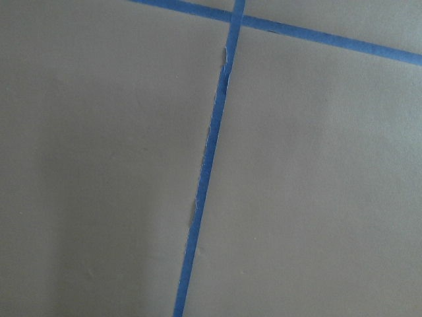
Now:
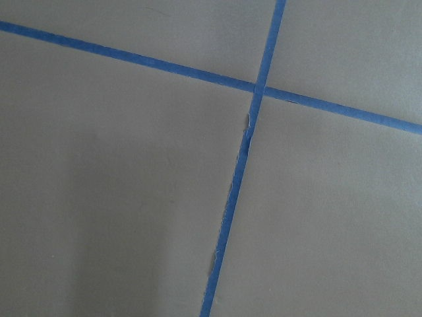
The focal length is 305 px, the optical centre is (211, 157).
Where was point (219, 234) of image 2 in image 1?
[199, 181]
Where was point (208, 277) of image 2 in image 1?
[189, 227]
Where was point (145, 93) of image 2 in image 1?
[107, 28]
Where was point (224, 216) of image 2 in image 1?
[203, 163]
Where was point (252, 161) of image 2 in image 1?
[231, 101]
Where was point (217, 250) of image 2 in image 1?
[197, 199]
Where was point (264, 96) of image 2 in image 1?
[242, 27]
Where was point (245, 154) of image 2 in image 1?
[223, 94]
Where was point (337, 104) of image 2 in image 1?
[324, 33]
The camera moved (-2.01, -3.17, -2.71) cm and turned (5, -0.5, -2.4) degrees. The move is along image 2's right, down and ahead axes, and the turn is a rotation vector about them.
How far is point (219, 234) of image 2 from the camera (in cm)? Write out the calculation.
Same point in image 1: (199, 181)
Lens distortion: small
Corrected for the turn = (199, 181) rotated by (-5, 0.5, 2.4) degrees = (200, 208)
Shift in y = 208 - 234 = -26 px
Pixels from centre = 208 - 157 = 51 px
Depth = (focal length × move down - pixels from centre × move ahead) / shift = (305 × (-3.17) - 51 × (-2.71)) / (-26) = (-966.85 - (-138.21)) / (-26) = -828.64 / (-26) = 31.9 cm
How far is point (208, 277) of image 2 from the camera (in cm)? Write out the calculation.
Same point in image 1: (189, 227)
Lens distortion: small
Corrected for the turn = (189, 227) rotated by (-5, 0.5, 2.4) degrees = (188, 255)
Shift in y = 255 - 277 = -22 px
Pixels from centre = 255 - 157 = 98 px
Depth = (focal length × move down - pixels from centre × move ahead) / shift = (305 × (-3.17) - 98 × (-2.71)) / (-22) = (-966.85 - (-265.58)) / (-22) = -701.27 / (-22) = 31.9 cm
